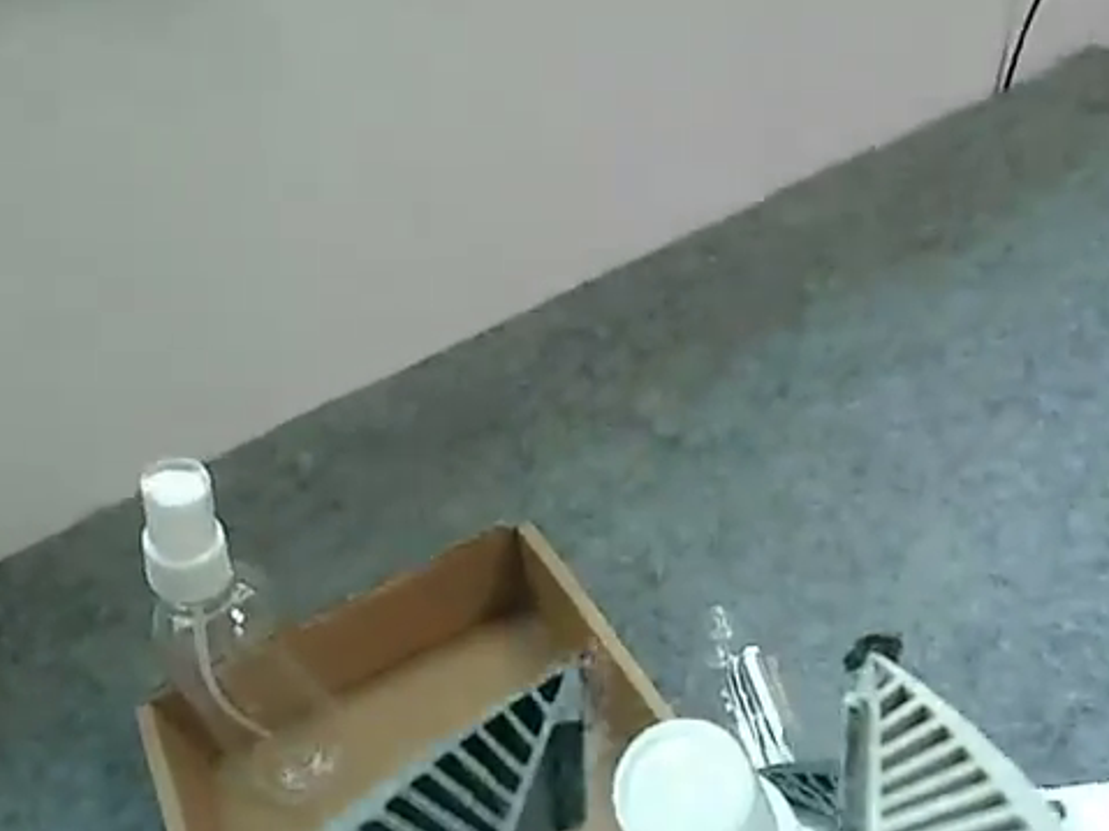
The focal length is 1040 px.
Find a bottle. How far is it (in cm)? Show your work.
Pixel: (216, 633)
Endpoints: (166, 667), (269, 610)
Span in pixels = √((269 − 166)² + (667 − 610)²) = 118 px
True span ≈ 3.6 cm
Distance from the camera = focal length × true span ÷ span in pixels = 1040 × 3.6 ÷ 118 = 31.7 cm
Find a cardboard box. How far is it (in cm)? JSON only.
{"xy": [434, 649], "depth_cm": 41.4}
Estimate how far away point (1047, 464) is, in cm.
45.0
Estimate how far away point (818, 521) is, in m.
0.441
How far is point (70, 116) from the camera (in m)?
0.396
